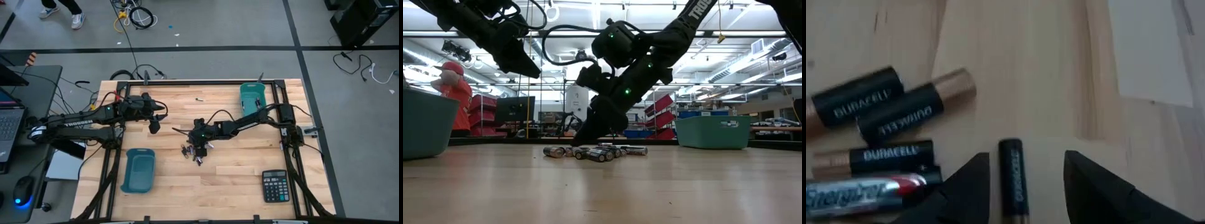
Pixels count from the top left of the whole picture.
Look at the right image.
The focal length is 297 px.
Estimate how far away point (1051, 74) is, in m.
0.146
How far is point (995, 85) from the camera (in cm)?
13.9
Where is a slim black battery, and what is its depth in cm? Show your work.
Position in the image: (1012, 191)
Edge pixels: (1001, 198), (1028, 196)
Span in the image = sqrt((1028 - 1001)^2 + (198 - 196)^2) = 27 px
Real span: about 1.0 cm
Depth = focal length * real span / span in the image = 297 * 1.0 / 27 = 11.0 cm
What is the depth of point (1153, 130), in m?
0.142
